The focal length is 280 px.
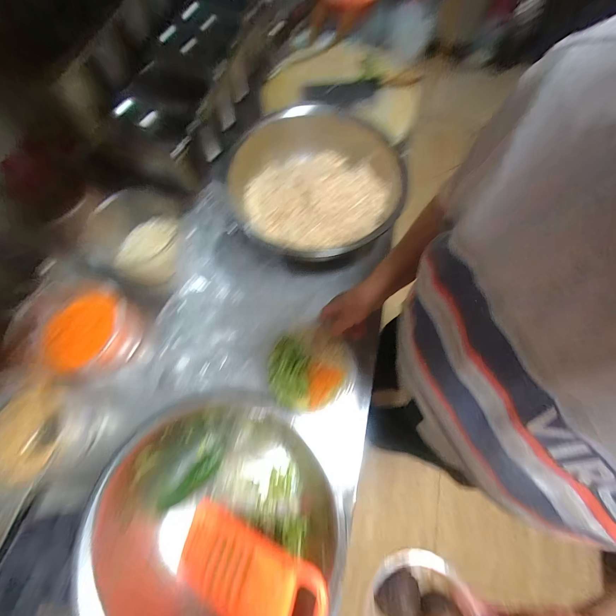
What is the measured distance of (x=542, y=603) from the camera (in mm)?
1126

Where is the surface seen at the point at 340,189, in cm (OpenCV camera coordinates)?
(6.8, -24.8, 58.1)

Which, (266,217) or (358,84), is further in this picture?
(358,84)

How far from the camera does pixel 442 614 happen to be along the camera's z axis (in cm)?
25.9

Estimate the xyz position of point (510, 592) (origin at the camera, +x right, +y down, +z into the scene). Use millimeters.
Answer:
(844, 1189, 1160)

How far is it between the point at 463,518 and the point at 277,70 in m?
1.995

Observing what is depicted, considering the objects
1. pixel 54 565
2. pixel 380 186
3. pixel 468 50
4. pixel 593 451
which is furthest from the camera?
pixel 468 50

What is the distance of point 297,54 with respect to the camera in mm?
878

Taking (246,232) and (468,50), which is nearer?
(246,232)

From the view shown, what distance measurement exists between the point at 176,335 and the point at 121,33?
0.645 metres

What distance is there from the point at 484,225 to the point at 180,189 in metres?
0.694

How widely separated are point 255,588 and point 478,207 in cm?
50.7

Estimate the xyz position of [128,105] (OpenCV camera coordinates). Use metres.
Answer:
(-0.341, -0.386, 0.528)

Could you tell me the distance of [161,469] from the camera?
441mm

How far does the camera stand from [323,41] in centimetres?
90.6

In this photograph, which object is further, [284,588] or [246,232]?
[246,232]

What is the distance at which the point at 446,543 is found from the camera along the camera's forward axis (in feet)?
4.256

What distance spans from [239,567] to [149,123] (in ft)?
2.553

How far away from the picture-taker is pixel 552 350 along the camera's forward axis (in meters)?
0.191

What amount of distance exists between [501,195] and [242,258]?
0.420 m

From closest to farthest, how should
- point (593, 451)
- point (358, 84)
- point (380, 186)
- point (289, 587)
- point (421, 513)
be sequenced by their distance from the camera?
point (593, 451) → point (289, 587) → point (380, 186) → point (358, 84) → point (421, 513)

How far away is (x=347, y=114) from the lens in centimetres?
69.7

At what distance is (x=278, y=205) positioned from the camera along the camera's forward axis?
60.9 centimetres
